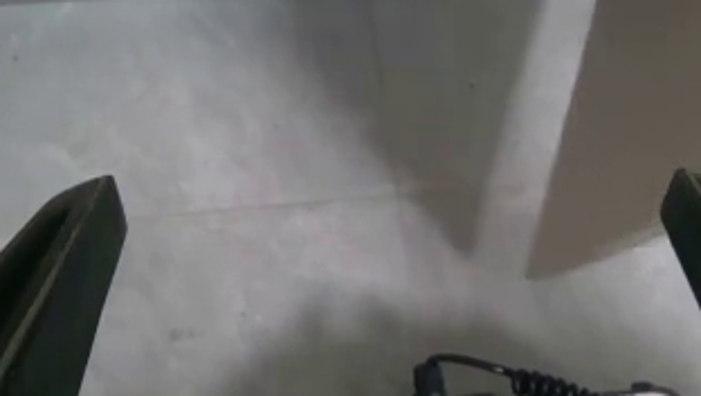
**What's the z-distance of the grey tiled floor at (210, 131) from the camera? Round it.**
86 centimetres

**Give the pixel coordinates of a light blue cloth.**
Not visible

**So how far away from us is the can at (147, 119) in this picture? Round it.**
Can't see any can

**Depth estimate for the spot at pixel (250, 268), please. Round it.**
82 centimetres

